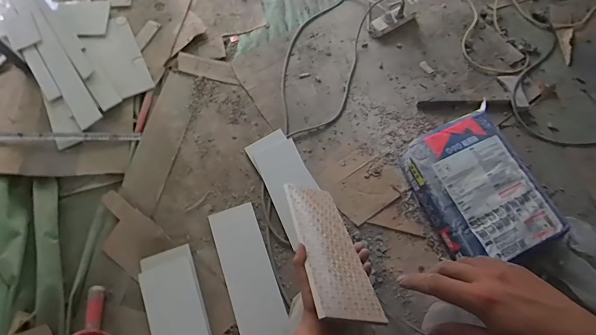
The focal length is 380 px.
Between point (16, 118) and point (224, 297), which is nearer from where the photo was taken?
point (224, 297)

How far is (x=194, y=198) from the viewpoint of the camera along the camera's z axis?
1.081 metres

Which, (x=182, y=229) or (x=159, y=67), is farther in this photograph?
(x=159, y=67)

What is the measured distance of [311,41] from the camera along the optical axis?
1.313m

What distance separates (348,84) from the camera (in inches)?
49.13

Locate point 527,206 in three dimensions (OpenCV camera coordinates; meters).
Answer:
(0.610, 0.104, 1.009)

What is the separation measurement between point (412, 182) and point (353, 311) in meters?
0.563

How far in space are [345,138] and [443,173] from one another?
30.3cm

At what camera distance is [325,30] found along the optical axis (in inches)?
52.63

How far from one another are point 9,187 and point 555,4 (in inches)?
75.99

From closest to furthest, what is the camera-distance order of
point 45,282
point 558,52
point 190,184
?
point 45,282 → point 190,184 → point 558,52

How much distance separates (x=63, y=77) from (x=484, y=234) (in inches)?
50.94

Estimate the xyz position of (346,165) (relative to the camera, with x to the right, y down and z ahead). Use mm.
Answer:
(144, -5, 1128)

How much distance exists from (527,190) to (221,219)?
2.677 ft

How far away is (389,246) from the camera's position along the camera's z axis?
1.043m

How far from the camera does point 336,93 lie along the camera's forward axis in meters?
1.233

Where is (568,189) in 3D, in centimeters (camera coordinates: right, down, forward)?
(83.0, 6.6, 116.7)

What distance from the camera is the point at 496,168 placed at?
3.407ft

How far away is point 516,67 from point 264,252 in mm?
1060

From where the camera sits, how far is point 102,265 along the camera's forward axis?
0.977 metres

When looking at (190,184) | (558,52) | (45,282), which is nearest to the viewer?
(45,282)

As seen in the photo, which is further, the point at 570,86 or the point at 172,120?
the point at 570,86

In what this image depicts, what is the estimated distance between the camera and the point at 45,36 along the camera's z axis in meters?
1.217
